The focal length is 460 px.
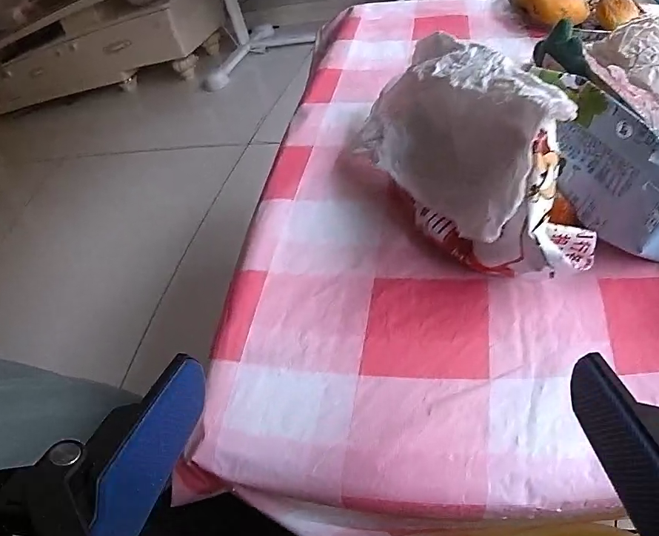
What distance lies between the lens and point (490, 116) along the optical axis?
17.5cm

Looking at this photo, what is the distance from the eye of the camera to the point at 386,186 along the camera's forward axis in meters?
0.27

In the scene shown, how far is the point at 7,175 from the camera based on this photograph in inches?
57.19

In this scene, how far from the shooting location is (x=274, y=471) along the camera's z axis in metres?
0.18

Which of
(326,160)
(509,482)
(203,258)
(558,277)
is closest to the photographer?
(509,482)

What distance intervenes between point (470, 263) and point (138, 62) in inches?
63.40

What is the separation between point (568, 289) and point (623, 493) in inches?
5.58

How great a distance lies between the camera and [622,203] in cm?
17.9

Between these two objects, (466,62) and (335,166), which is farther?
(335,166)

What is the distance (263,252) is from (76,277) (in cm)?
91.1

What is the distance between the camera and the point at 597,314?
185mm

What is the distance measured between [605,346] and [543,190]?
79 mm

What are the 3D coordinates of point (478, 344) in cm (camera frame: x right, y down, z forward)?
(6.5, 3.5, 19.3)

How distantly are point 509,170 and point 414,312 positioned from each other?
0.08 metres

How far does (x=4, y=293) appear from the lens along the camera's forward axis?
101.8 cm

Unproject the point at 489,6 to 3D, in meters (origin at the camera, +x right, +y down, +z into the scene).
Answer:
(0.166, -0.280, 0.409)

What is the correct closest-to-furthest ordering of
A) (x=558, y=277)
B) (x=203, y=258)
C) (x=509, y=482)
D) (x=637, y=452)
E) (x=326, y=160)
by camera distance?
(x=637, y=452) < (x=509, y=482) < (x=558, y=277) < (x=326, y=160) < (x=203, y=258)

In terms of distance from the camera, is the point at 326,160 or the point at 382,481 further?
the point at 326,160

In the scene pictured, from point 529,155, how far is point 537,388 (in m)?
0.10

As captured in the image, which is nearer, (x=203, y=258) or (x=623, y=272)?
(x=623, y=272)

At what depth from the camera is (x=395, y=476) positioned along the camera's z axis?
165mm

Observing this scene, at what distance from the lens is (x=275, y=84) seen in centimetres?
129.3

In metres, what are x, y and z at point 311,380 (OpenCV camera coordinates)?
(-0.009, 0.050, 0.200)
